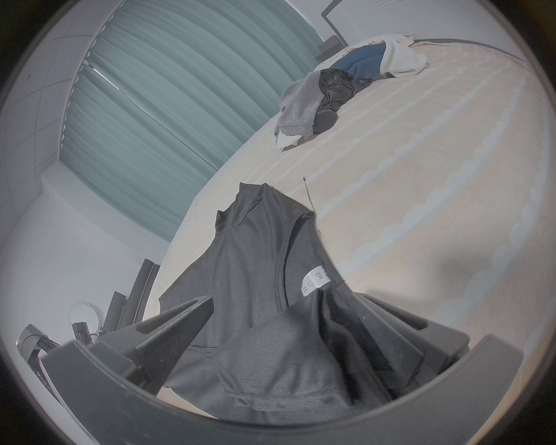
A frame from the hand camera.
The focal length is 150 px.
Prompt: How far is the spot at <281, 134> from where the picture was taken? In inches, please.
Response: 14.2

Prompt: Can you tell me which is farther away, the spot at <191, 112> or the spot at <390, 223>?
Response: spot at <191, 112>

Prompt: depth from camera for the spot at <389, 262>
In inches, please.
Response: 4.0

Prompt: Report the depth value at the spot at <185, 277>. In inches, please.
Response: 14.6

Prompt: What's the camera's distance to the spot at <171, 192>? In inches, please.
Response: 65.5

